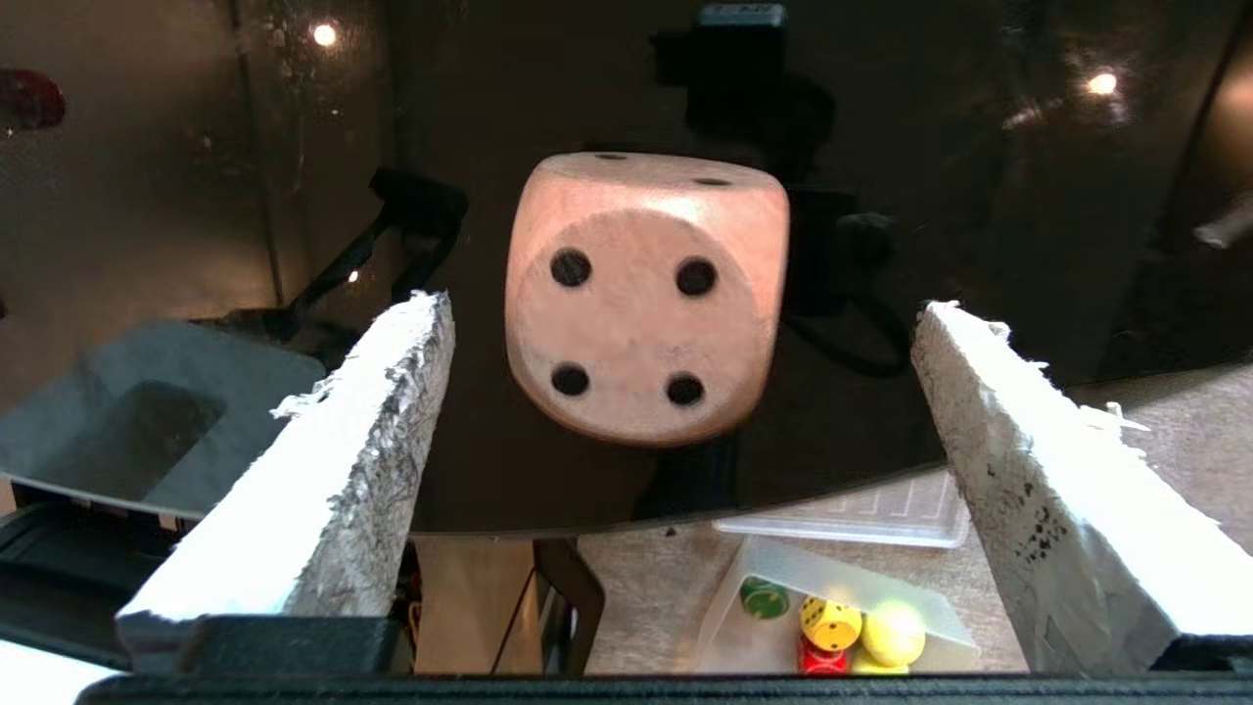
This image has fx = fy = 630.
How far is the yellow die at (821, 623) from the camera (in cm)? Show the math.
Real span ≈ 6.5 cm
Edge pixels: (800, 617), (858, 634)
Apparent span = √((858 − 800)² + (634 − 617)²) = 60 px
Depth = focal length × real span / apparent span = 630 × 6.5 / 60 = 68.2 cm
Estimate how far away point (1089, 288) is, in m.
0.15
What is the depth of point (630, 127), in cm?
15.0
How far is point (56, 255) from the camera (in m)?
0.18
